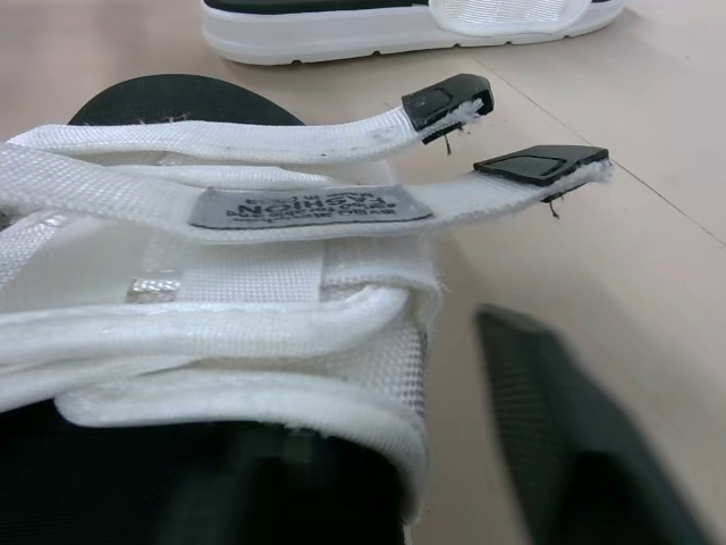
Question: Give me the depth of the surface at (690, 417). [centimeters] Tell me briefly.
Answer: Approximately 11.6 centimetres.

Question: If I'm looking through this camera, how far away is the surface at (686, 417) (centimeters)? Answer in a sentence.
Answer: Its depth is about 11.6 centimetres.

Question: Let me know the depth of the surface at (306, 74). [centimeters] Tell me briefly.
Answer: Somewhere near 23.3 centimetres.

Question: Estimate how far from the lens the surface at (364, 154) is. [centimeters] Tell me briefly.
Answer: Roughly 10.0 centimetres from the viewpoint.

